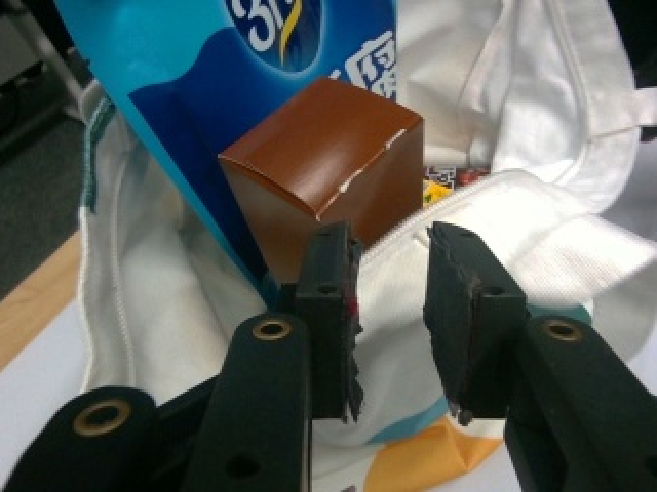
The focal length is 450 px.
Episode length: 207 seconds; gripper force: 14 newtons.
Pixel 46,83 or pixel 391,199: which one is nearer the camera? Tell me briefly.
Pixel 46,83 and pixel 391,199 differ in depth, and the closer of them is pixel 391,199.
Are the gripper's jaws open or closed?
Open
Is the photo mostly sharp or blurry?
Blurry
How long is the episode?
The episode is 207 seconds long.
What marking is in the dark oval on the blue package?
White lettering with a yellow swoosh
